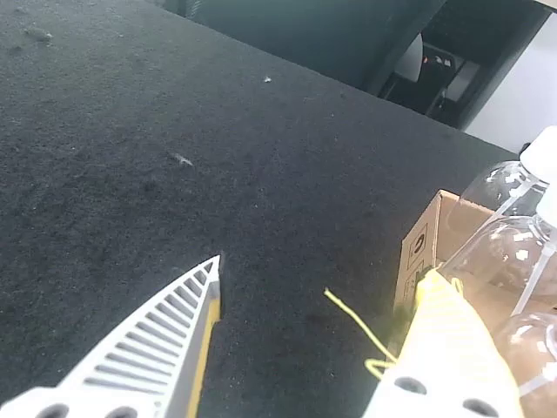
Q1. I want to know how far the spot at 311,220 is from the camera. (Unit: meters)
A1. Approximately 0.272 meters.

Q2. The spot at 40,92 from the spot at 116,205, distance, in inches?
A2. Approximately 4.9 inches.

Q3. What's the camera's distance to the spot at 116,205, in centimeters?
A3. Approximately 24.1 centimeters.

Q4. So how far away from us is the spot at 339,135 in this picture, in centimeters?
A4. Approximately 35.2 centimeters.

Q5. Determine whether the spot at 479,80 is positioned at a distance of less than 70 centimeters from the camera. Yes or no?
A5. No.

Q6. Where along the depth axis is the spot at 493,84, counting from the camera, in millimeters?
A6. Approximately 1574 millimeters.

